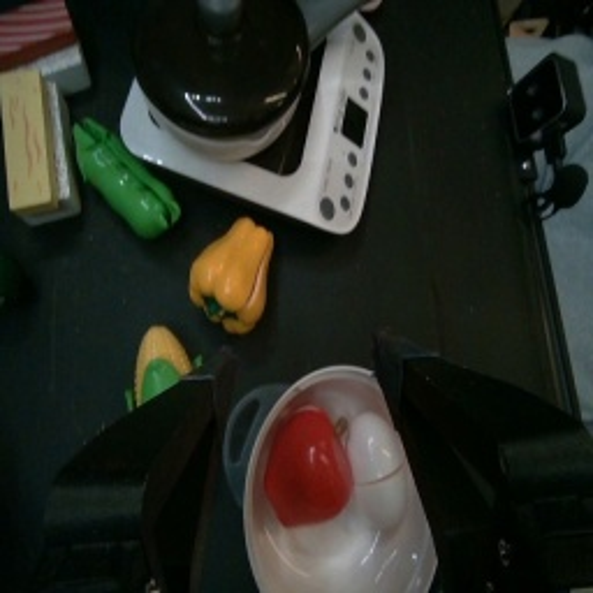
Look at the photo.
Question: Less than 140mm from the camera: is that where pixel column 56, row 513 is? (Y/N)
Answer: Y.

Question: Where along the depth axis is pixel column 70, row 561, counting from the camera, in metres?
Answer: I'd say 0.067m.

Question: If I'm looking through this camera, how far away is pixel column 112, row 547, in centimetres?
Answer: 6.8cm from the camera.

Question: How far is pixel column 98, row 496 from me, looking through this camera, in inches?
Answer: Pixel column 98, row 496 sits about 2.7in away.

